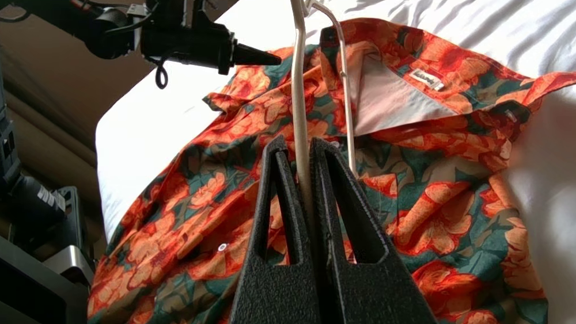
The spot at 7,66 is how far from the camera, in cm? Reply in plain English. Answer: The spot at 7,66 lies at roughly 128.4 cm from the camera.
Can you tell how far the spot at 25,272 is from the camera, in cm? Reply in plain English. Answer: The spot at 25,272 appears at a camera distance of 46.4 cm.
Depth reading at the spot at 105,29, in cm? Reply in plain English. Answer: The scene depth at the spot at 105,29 is 49.2 cm.
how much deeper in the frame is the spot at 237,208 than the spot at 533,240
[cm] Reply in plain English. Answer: The spot at 237,208 sits deeper in the scene than the spot at 533,240, by 16.7 cm.
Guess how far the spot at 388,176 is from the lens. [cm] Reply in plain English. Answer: The spot at 388,176 appears at a camera distance of 42.0 cm.
